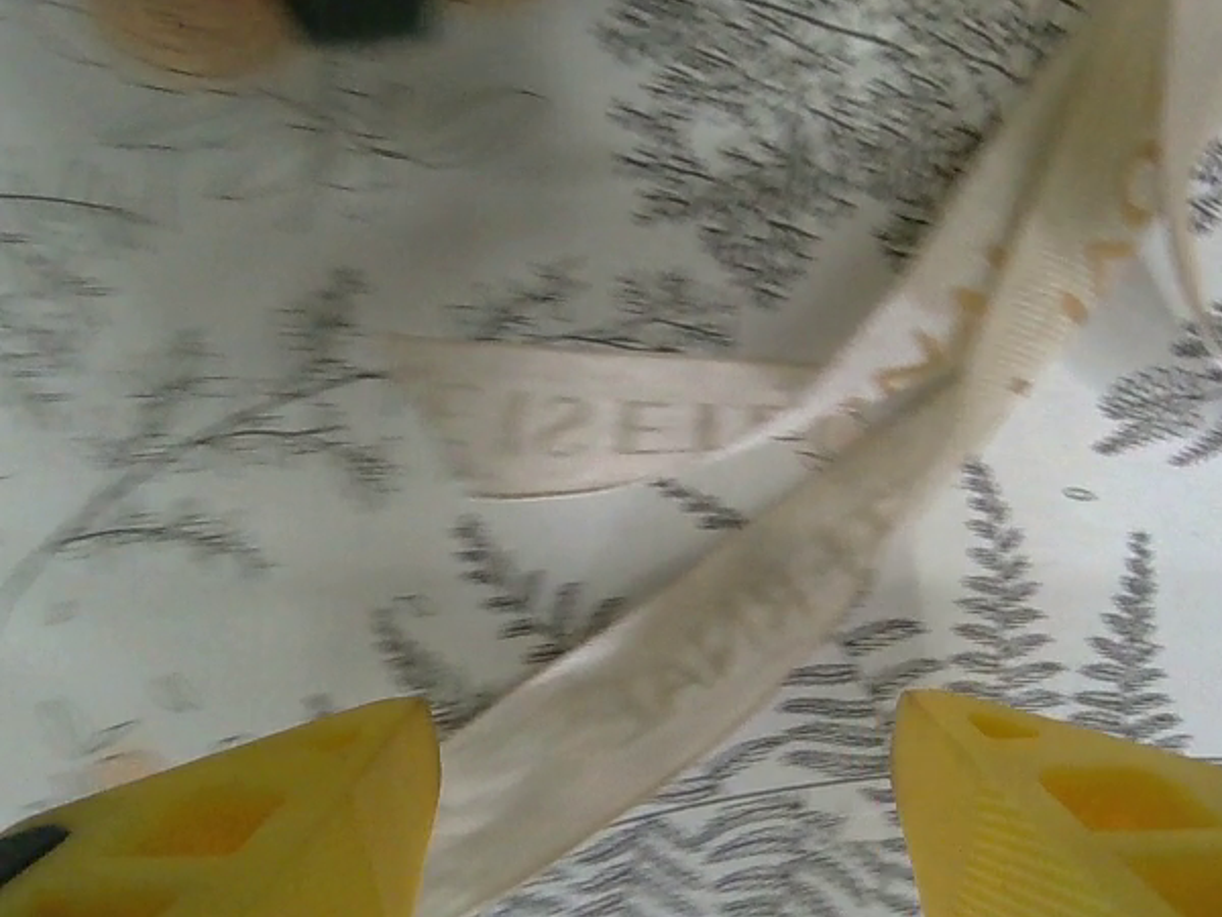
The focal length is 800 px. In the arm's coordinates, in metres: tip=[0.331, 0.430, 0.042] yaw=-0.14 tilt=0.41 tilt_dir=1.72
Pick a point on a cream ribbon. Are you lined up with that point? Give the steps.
Cream ribbon: at (795, 581)
Where the gripper would land: (685, 669)
Error right in the image ≈ 0.016 m
Error up in the image ≈ 0.013 m
Image right, in the arm's axes = (cos(yaw), sin(yaw)) = (cos(-0.14), sin(-0.14)) = (0.990, -0.140)
Image up, in the arm's axes = (-sin(yaw), cos(yaw)) = (0.140, 0.990)
Move = error right * image right + error up * image up = 0.016 * (0.990, -0.140) + 0.013 * (0.140, 0.990) = (0.018, 0.011) m
Goal = tip + move = (0.331, 0.430) + (0.018, 0.011) = (0.349, 0.441) m
Distance to move = sqrt(0.018^2 + 0.011^2) = 0.021 m
Lined up (within 0.02 m)? 0.021 >= 0.02, so no
